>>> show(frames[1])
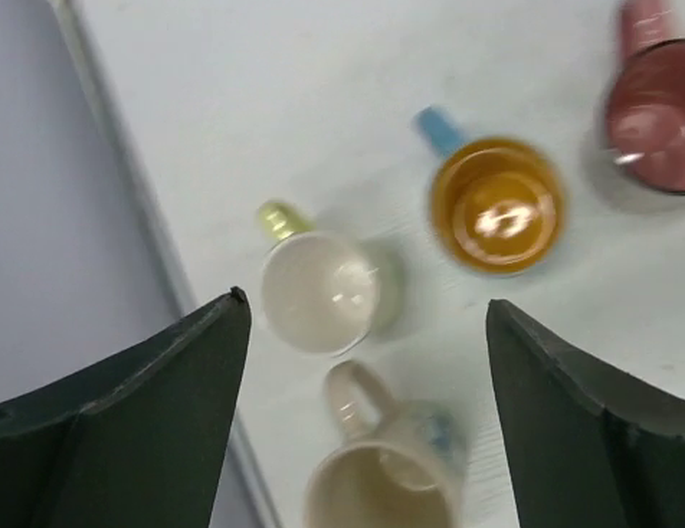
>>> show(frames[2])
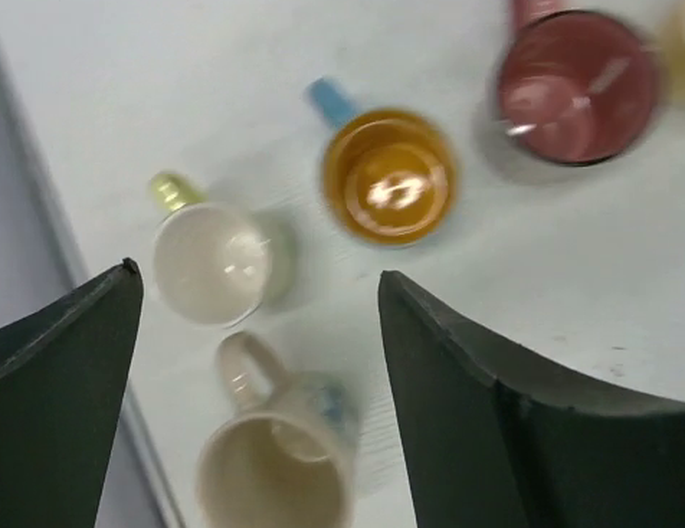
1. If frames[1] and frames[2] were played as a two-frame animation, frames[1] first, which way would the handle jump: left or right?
left
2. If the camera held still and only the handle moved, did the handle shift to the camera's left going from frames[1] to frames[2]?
yes
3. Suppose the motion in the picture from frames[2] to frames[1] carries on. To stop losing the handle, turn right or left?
right
